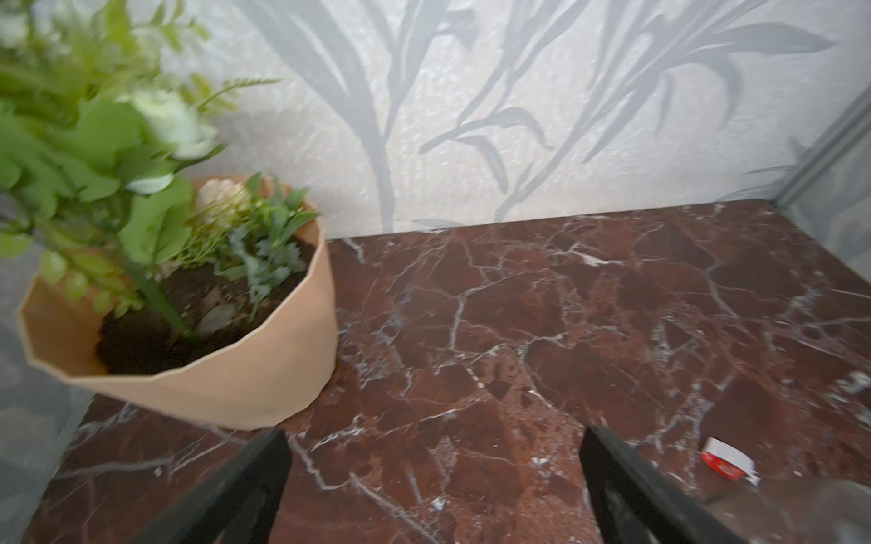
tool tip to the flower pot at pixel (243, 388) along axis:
10 centimetres
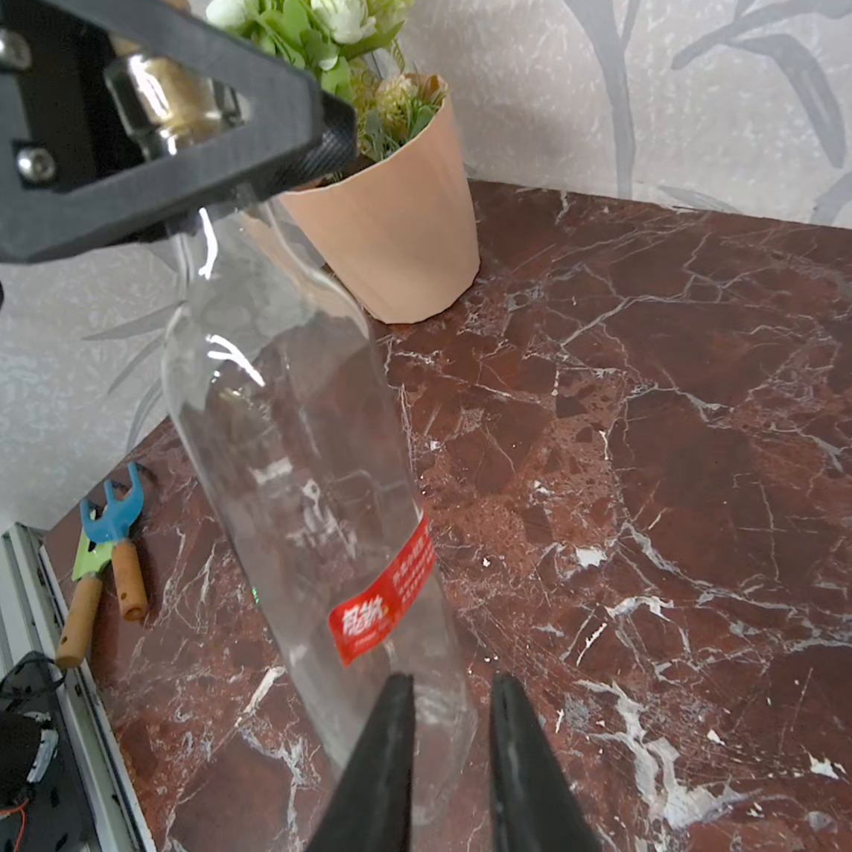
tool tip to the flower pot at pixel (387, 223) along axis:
44 centimetres
